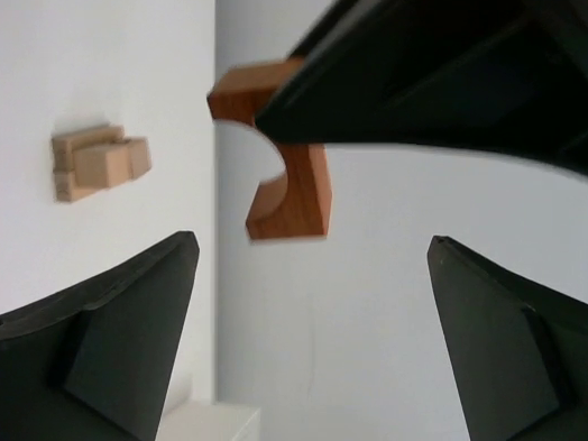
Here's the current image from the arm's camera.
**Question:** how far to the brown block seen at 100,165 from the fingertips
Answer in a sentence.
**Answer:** The straight-line distance between the gripper tips and the brown block seen at 100,165 is 25.0 cm.

